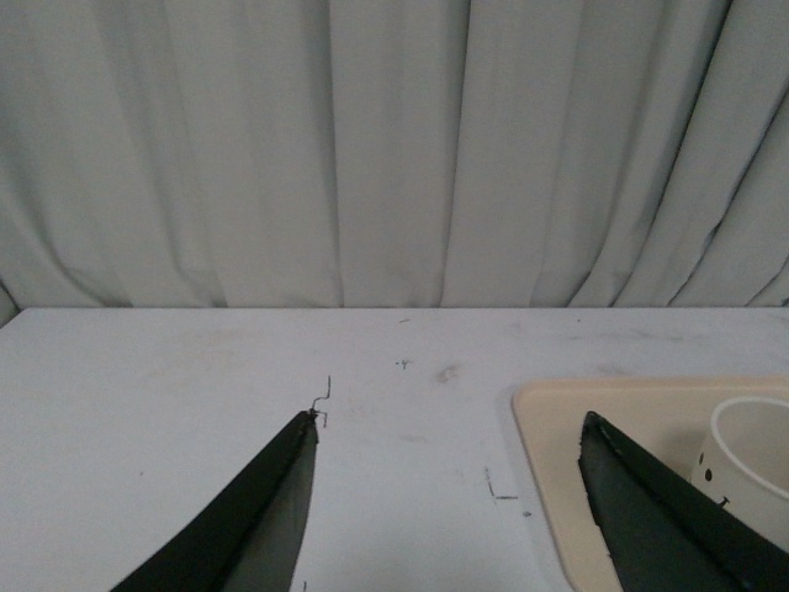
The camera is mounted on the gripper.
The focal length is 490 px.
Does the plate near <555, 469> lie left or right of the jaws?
right
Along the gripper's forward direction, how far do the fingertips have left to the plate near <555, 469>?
approx. 20.1 centimetres
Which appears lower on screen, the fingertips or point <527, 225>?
the fingertips
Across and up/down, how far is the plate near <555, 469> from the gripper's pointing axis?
right: 12.3 centimetres and down: 24.8 centimetres
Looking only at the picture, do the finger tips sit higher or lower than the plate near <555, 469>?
higher
